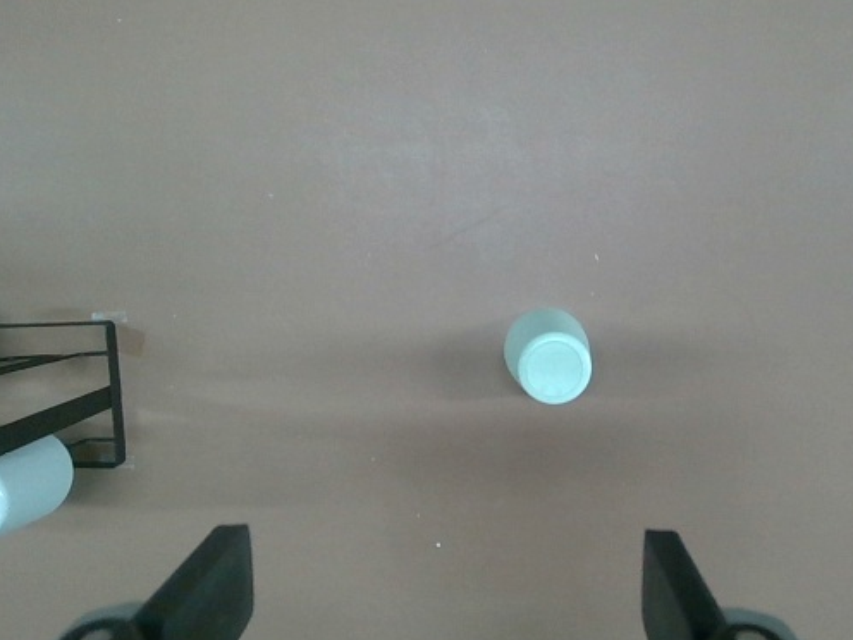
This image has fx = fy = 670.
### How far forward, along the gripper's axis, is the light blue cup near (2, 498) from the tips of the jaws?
Approximately 27.0 centimeters.

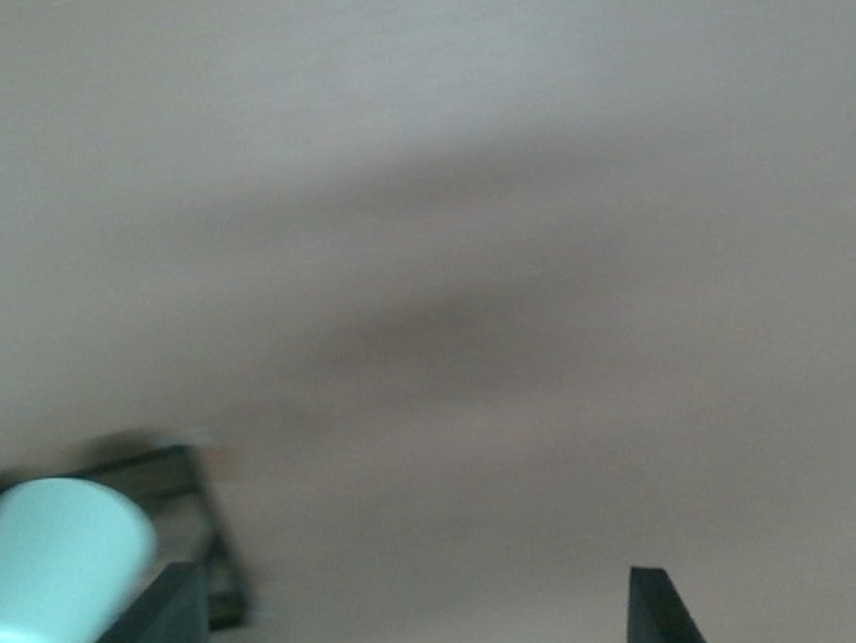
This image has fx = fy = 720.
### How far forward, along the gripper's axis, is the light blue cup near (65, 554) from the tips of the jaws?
Approximately 16.2 centimeters.

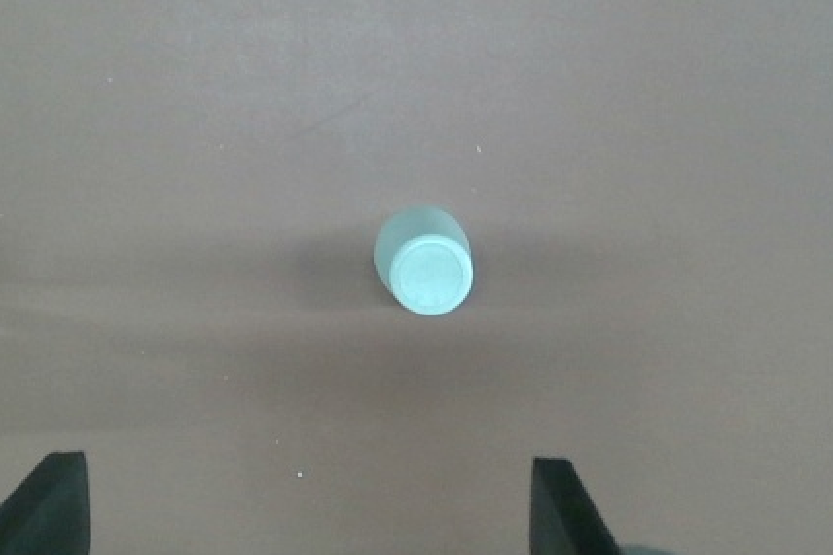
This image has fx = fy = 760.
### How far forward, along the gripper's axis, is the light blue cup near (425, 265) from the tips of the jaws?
Approximately 34.0 centimeters.

